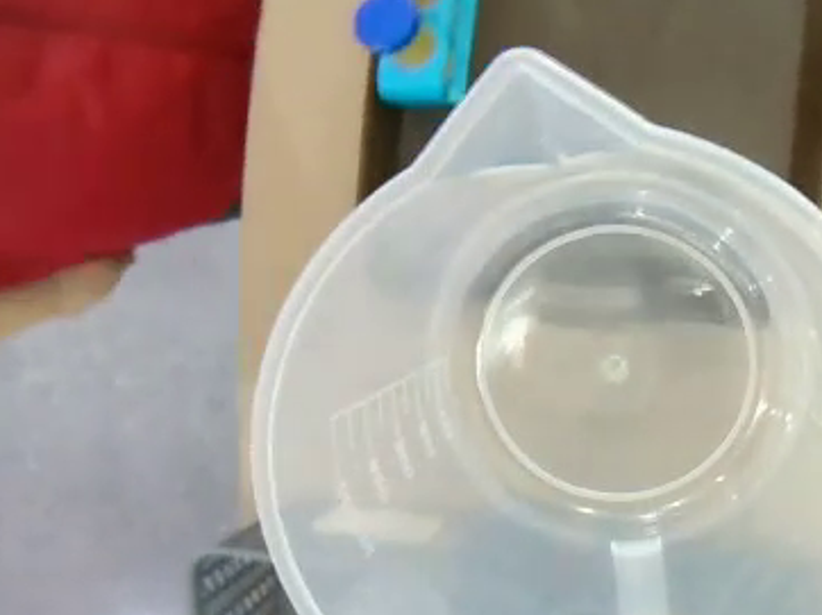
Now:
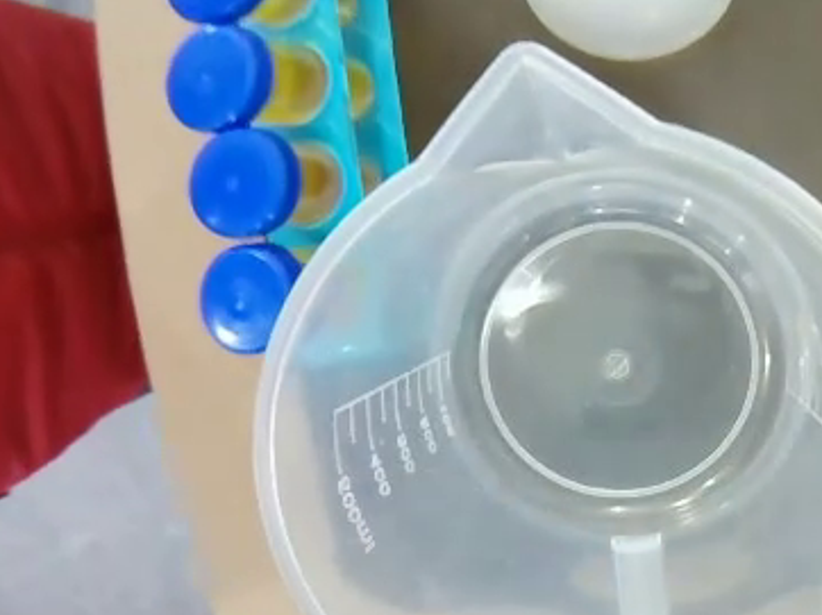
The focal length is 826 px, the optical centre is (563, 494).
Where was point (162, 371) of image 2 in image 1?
[264, 105]
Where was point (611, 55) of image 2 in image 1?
out of view
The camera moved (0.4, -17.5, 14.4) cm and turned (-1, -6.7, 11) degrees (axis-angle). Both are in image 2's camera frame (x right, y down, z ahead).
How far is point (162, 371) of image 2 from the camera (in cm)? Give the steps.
In image 1: (264, 105)
Lens distortion: too large to triangulate
Depth by eye ≈ 36.8 cm
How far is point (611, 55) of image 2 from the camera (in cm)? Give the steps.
In image 1: out of view, so can't triangulate
Depth by eye ≈ 29.2 cm
